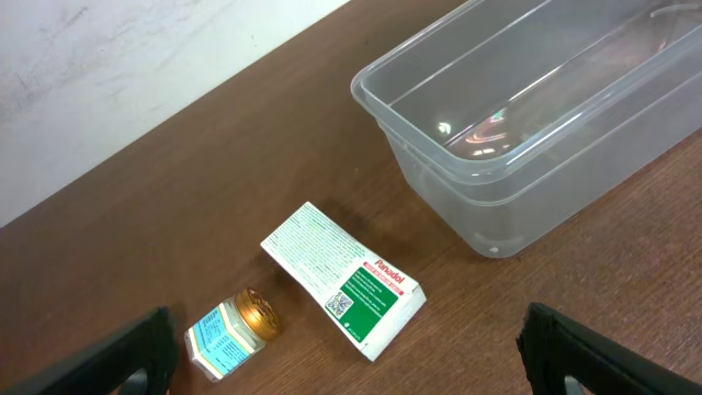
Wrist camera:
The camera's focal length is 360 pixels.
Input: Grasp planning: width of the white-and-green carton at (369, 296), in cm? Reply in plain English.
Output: In reality, the white-and-green carton at (369, 296) is 4.6cm wide.
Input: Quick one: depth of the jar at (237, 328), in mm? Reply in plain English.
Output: From the viewpoint of this photo, the jar at (237, 328) is 223mm away.
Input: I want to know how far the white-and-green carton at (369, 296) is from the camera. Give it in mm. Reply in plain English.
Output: Relative to the camera, the white-and-green carton at (369, 296) sits at a depth of 212mm.
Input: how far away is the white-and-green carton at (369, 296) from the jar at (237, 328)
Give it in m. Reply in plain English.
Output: From the jar at (237, 328) to the white-and-green carton at (369, 296) it is 0.086m.
